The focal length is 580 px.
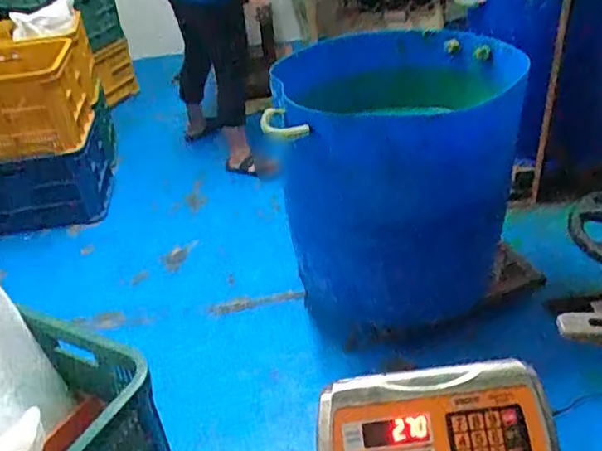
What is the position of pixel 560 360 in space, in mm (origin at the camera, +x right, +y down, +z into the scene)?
(597, 311, 1346)

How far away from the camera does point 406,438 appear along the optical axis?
0.607 m

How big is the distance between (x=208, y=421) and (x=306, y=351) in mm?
325

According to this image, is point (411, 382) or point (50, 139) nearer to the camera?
point (411, 382)

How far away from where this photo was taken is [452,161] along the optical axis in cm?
134.3

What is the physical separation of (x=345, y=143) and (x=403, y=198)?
20.2 centimetres

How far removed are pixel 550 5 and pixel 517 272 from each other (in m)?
0.817

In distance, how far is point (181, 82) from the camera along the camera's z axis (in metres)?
2.412

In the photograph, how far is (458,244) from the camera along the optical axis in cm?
147.6

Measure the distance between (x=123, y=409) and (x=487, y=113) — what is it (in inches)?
36.94

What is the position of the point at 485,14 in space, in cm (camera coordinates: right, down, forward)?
(55.9, -63.9, 176.9)

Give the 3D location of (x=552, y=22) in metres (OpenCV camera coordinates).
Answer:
(0.759, -0.611, 1.761)

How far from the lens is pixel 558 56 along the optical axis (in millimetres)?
1780

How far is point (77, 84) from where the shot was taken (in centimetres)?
210.6

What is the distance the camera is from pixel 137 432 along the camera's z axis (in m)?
0.818

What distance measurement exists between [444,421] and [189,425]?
1.026 meters

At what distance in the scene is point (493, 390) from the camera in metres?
0.616

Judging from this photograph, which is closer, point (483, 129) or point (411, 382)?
point (411, 382)

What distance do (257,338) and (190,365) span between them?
20.3cm

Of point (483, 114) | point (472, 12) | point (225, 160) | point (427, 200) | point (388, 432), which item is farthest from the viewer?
point (225, 160)

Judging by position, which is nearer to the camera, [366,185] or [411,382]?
[411,382]

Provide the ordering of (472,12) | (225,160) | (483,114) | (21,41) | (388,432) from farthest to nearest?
(225,160) > (21,41) > (472,12) > (483,114) > (388,432)

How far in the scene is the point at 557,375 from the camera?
1335mm
